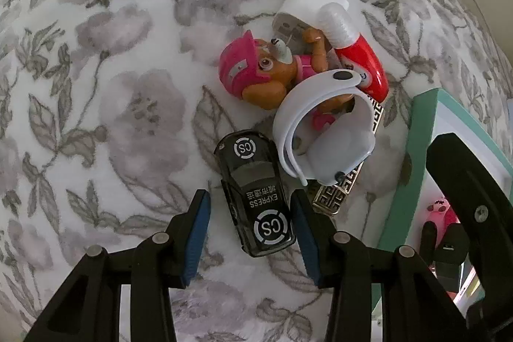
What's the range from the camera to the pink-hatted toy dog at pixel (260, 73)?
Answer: 11.0 cm or so.
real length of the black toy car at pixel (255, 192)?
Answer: 6.9 cm.
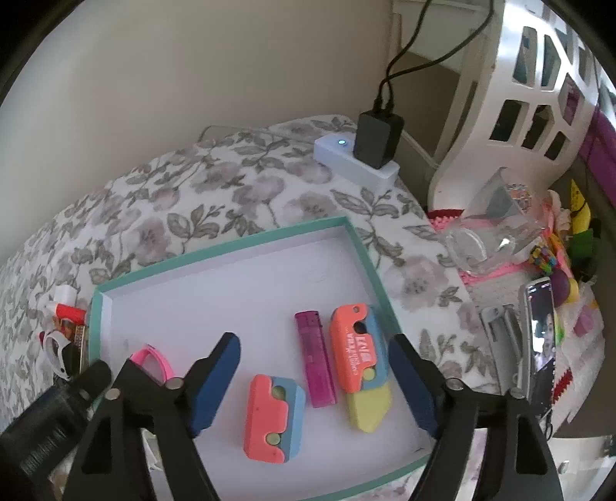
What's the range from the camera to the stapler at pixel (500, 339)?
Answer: 19.3 cm or so.
